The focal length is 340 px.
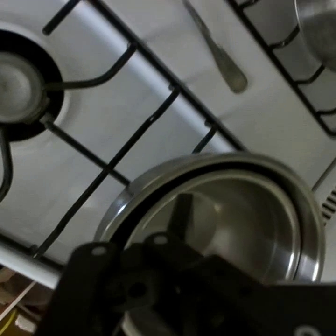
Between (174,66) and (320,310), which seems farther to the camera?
(174,66)

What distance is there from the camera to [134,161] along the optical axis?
1.304 ft

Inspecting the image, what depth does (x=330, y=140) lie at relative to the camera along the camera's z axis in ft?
1.50

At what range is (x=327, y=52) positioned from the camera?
36.0cm

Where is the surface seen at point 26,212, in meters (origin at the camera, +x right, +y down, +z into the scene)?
(-0.141, 0.045, 0.373)

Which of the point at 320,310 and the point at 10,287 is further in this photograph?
the point at 10,287

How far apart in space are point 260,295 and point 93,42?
33.0 cm

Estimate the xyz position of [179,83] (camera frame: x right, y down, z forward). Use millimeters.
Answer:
(13, -91, 372)

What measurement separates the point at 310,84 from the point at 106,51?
25.6 cm

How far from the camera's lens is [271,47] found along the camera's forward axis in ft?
1.30

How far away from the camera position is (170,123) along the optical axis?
1.308 ft

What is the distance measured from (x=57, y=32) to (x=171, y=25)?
0.358 feet

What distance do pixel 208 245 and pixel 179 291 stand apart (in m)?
0.22

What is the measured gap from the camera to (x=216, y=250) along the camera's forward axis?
31.1cm

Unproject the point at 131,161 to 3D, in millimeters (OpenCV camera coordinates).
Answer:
(-40, -8, 397)

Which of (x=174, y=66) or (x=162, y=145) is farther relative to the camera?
(x=162, y=145)

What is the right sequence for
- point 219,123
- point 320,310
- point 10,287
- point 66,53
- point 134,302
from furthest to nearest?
point 10,287 → point 219,123 → point 66,53 → point 134,302 → point 320,310

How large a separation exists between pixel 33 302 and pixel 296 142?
0.48 metres

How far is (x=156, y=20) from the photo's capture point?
0.35 m

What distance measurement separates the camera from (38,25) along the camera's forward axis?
341 mm

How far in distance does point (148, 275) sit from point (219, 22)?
1.065 ft

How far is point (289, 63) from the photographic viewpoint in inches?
16.16

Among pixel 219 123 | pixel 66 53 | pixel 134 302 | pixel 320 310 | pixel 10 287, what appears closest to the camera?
pixel 320 310
